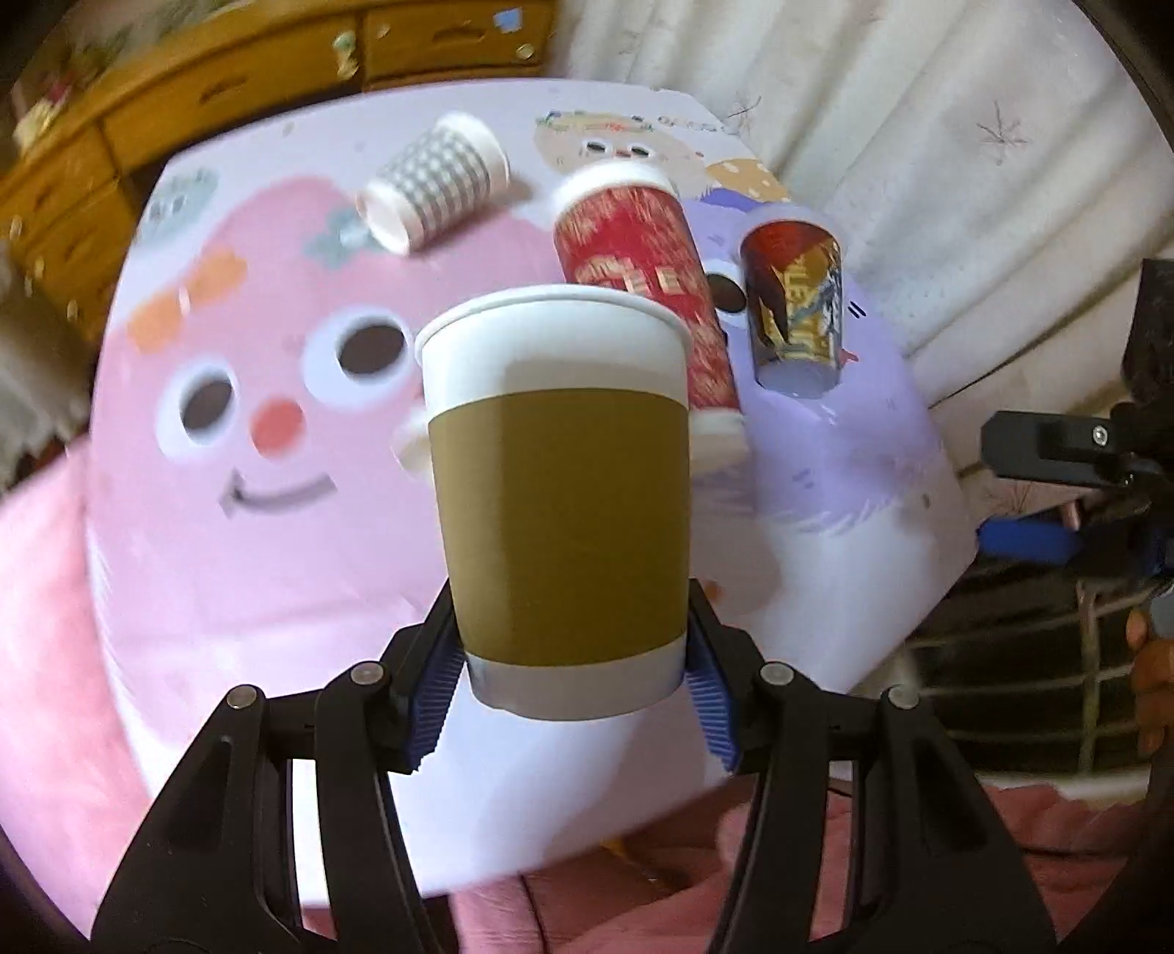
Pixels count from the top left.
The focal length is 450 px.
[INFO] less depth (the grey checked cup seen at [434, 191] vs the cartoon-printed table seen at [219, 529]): The cartoon-printed table
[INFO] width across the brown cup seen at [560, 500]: 0.057 metres
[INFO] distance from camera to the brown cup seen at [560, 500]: 0.085 metres
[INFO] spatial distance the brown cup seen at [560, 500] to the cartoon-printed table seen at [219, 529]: 0.227 metres
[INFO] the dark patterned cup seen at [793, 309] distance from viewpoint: 0.261 metres
